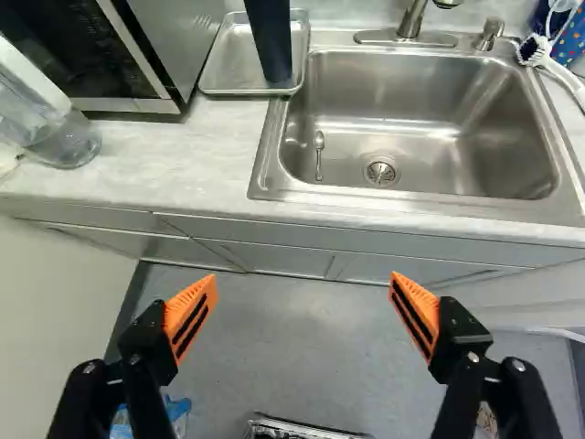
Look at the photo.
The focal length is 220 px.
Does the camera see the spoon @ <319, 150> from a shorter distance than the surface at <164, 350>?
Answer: No.
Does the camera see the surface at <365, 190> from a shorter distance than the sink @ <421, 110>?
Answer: Yes.
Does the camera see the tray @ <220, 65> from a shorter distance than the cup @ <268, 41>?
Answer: No.
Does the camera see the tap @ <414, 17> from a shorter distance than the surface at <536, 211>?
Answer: No.
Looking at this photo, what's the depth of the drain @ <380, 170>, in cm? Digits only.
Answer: 64.0
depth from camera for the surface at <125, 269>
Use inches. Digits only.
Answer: 40.6
